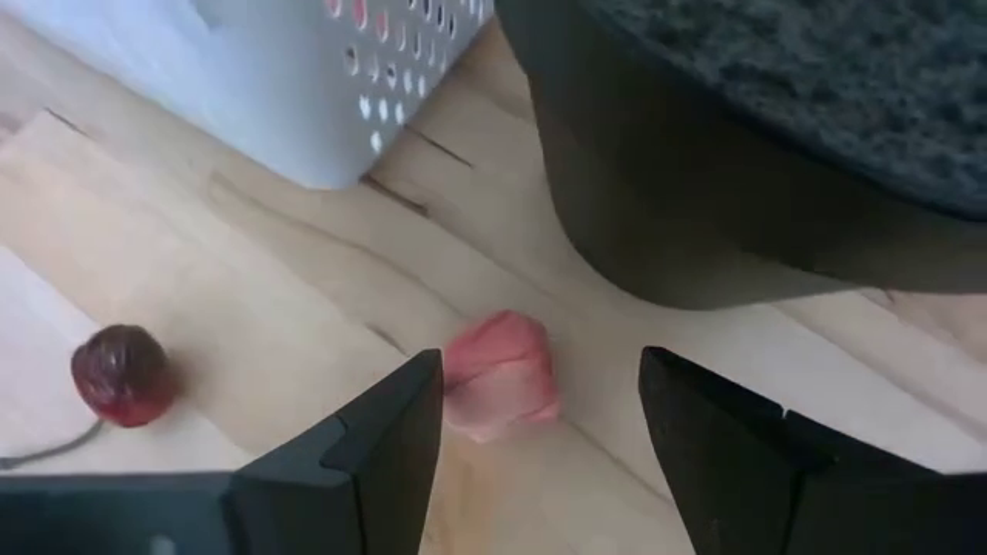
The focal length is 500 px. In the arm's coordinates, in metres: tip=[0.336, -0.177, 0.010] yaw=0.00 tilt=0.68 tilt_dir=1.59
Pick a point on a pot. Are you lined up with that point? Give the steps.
Pot: pixel (741, 171)
Where the gripper would land if lowered straight down: (542, 370)
Offset right in the image ≈ 0.017 m
Offset up in the image ≈ 0.012 m
Image right, in the arm's axes = (cos(yaw), sin(yaw)) = (cos(0.00), sin(0.00)) = (1.000, 0.000)
Image up, in the arm's axes = (-sin(yaw), cos(yaw)) = (0.000, 1.000)
Move = offset right · image right + offset up · image up = 0.017 · (1.000, 0.000) + 0.012 · (0.000, 1.000) = (0.017, 0.012) m
New position = tip + move = (0.336, -0.177) + (0.017, 0.012) = (0.353, -0.165) m
Length of the move = √(0.017² + 0.012²) = 0.021 m
Lined up (within 0.02 m)? 0.021 ≥ 0.02, so no
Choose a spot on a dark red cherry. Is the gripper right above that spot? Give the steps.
Dark red cherry: pixel (122, 375)
Where the gripper would land if lowered straight down: (542, 370)
Offset right in the image ≈ -0.097 m
Offset up in the image ≈ -0.002 m
Image right, in the arm's axes = (cos(yaw), sin(yaw)) = (cos(0.00), sin(0.00)) = (1.000, 0.000)
Image up, in the arm's axes = (-sin(yaw), cos(yaw)) = (0.000, 1.000)
Move = offset right · image right + offset up · image up = -0.097 · (1.000, 0.000) + (-0.002) · (0.000, 1.000) = (-0.097, -0.002) m
New position = tip + move = (0.336, -0.177) + (-0.097, -0.002) = (0.239, -0.179) m
Length of the move = √((-0.097)² + (-0.002)²) = 0.097 m
Lined up (within 0.02 m)? 0.097 ≥ 0.02, so no
